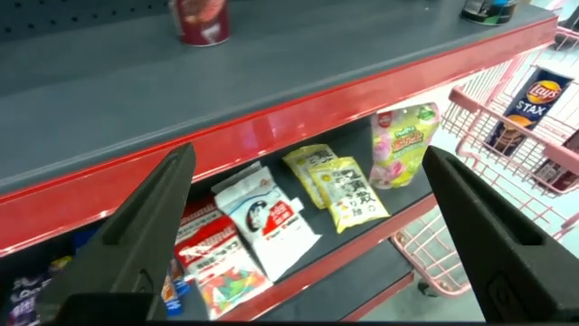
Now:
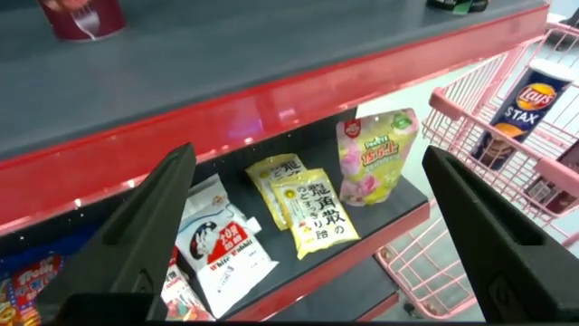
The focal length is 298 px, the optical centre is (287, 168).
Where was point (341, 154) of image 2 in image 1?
[375, 141]
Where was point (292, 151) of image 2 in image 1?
[323, 142]
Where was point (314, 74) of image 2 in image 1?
[392, 72]
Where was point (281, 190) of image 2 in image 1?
[318, 175]
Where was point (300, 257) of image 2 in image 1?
[340, 231]
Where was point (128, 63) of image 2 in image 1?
[250, 63]
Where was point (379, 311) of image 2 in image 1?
[397, 288]
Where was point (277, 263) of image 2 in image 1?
[320, 235]
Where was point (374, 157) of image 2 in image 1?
[402, 144]
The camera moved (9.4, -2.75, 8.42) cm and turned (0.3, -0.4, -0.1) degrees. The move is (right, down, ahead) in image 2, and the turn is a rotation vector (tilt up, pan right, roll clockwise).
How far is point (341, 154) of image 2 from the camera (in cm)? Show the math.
In image 1: (375, 141)
Lens distortion: small
With the camera's turn undone = (375, 141) rotated by (-0.3, 0.4, 0.1) degrees = (377, 143)
Parallax in x = 377 - 341 = 36 px
Pixels from centre = 377 - 287 = 90 px
Depth = (focal length * move right - pixels from centre * move ahead) / parallax = (298 * 9.4 - 90 * 8.42) / 36 = (2801.2 - 757.8) / 36 = 2043.4 / 36 = 56.8 cm
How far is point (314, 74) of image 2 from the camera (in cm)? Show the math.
In image 1: (392, 72)
Lens distortion: small
With the camera's turn undone = (392, 72) rotated by (-0.3, 0.4, 0.1) degrees = (394, 74)
Parallax in x = 394 - 314 = 80 px
Pixels from centre = 394 - 287 = 107 px
Depth = (focal length * move right - pixels from centre * move ahead) / parallax = (298 * 9.4 - 107 * 8.42) / 80 = (2801.2 - 900.94) / 80 = 1900.26 / 80 = 23.8 cm
